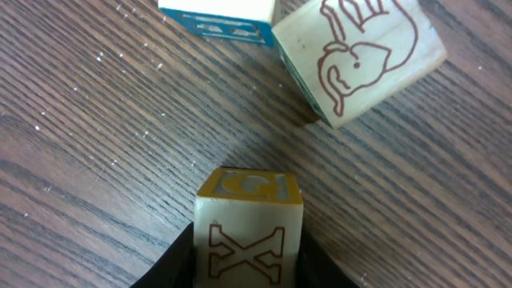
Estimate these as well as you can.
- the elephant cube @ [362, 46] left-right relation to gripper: right
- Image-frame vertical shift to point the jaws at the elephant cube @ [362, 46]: up
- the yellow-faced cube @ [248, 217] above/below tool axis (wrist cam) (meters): 0.02 up
